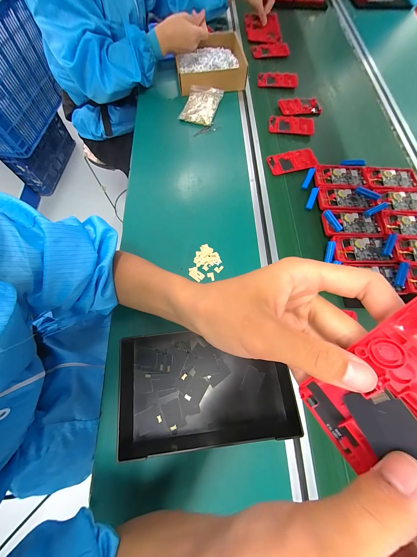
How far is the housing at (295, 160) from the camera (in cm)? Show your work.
Edges: (268, 166), (315, 156)
True span: about 12.4 cm
Span in pixels = sqrt((315 - 268)^2 + (166 - 156)^2) = 48 px
Focal length: about 200 px
Distance from the camera = focal length * true span / span in pixels = 200 * 12.4 / 48 = 51.7 cm
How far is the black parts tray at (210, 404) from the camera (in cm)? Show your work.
Edges: (118, 405), (292, 381)
True span: about 30.4 cm
Span in pixels = sqrt((292 - 118)^2 + (405 - 381)^2) = 176 px
Distance from the camera = focal length * true span / span in pixels = 200 * 30.4 / 176 = 34.5 cm
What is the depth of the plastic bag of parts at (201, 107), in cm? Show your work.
Edges: (211, 87), (196, 124)
True span: about 11.6 cm
Span in pixels = sqrt((211 - 196)^2 + (124 - 87)^2) = 40 px
Distance from the camera = focal length * true span / span in pixels = 200 * 11.6 / 40 = 58.0 cm
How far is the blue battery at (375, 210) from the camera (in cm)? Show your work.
Edges: (363, 215), (388, 203)
True span: about 6.2 cm
Span in pixels = sqrt((388 - 363)^2 + (215 - 203)^2) = 28 px
Distance from the camera = focal length * true span / span in pixels = 200 * 6.2 / 28 = 44.3 cm
